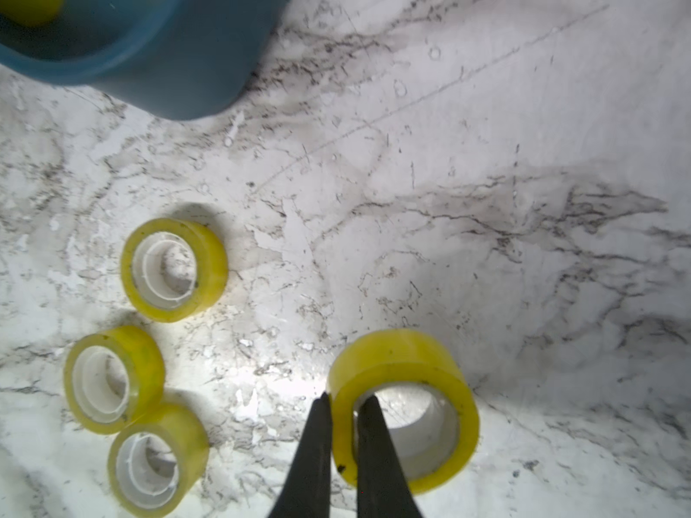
Operator: Please identify which of the surface at column 422, row 473 and the surface at column 295, row 412 is nearest the camera.
Robot: The surface at column 422, row 473 is nearer the lens.
Operator: How far away from the viewer does the surface at column 540, row 131 sit?
Robot: Roughly 13.4 centimetres from the viewpoint.
Operator: Could you figure out which of the surface at column 133, row 319 and the surface at column 680, row 340 is farther away?
Robot: Farther: the surface at column 133, row 319
Operator: So how far away from us is the surface at column 288, row 214 in this picture?
Robot: It's about 15.2 centimetres away.
Operator: Tell me how far into the scene the surface at column 360, row 138 sits, measured from the camera.
Robot: Depth: 14.5 centimetres.
